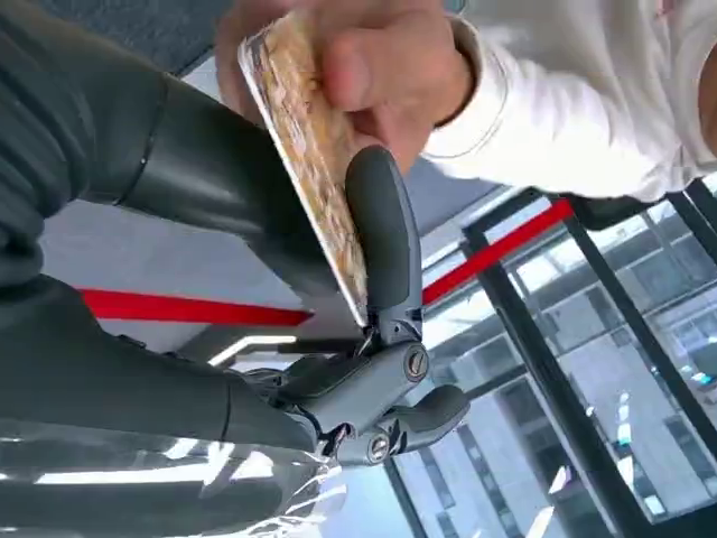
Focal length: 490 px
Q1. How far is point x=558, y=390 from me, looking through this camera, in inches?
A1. 123.4 in

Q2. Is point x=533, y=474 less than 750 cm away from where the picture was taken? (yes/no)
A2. Yes

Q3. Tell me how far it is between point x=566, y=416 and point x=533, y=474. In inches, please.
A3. 18.6 in

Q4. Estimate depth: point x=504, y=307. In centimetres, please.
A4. 340.5 cm

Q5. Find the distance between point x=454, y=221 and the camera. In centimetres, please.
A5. 358.4 cm

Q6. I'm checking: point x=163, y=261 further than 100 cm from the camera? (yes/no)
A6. Yes

